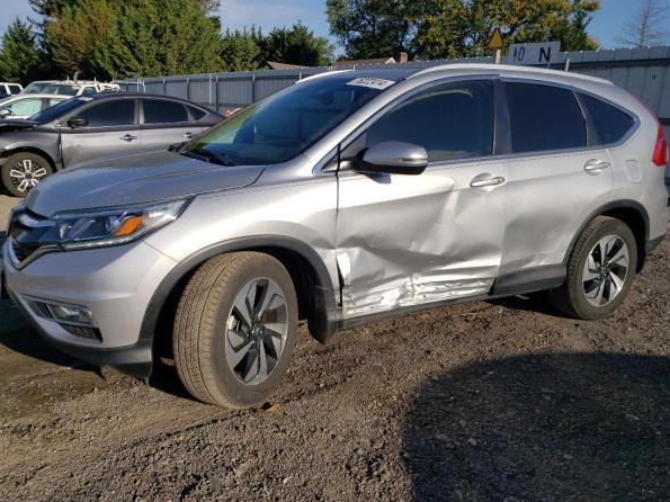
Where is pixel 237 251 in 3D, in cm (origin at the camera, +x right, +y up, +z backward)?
(-48, 0, -302)

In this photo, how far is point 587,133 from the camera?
4.33 metres

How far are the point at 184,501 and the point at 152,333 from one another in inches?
30.5

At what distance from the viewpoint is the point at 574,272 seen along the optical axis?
4345mm

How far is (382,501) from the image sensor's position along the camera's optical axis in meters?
2.48

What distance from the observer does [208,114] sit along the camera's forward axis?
9770mm

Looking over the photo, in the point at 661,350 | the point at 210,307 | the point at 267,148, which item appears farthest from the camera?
the point at 661,350

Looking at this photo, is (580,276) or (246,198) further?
(580,276)

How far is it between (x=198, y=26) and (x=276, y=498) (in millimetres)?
38996

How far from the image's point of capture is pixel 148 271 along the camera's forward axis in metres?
2.73

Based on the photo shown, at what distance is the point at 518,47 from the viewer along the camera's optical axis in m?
11.0

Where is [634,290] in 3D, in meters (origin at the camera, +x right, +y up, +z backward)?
(2.61, -0.35, -5.40)

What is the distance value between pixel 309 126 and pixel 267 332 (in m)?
1.20

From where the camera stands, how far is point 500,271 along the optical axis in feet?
12.9

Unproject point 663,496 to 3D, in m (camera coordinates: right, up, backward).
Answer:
(1.37, -1.03, -2.59)

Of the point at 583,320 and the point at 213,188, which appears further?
the point at 583,320

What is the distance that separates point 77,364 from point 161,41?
36769mm

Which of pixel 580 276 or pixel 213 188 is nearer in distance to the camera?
pixel 213 188

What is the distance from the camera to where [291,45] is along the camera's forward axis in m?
50.9

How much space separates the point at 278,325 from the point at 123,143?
680 cm

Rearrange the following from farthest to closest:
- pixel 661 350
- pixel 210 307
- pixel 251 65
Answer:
pixel 251 65 > pixel 661 350 > pixel 210 307

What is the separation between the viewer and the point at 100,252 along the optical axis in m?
2.75

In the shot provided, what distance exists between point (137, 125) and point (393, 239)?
6.85m
